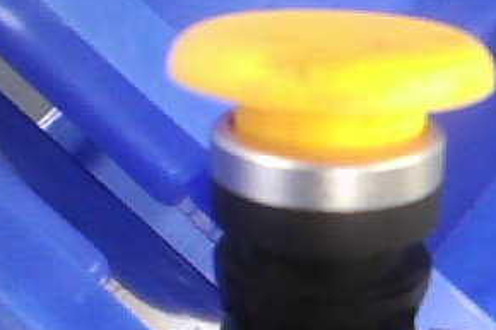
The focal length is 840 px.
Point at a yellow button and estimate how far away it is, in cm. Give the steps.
Location: (325, 84)
Endpoints: (182, 85), (495, 85)
Size in pixels = 495 - 182 = 313 px
Physical size ≈ 3.9 cm
Distance = focal length * physical size / size in pixels = 840 * 3.9 / 313 = 10.5 cm
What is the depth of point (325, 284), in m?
0.10
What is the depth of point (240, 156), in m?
0.10
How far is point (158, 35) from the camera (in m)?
0.19
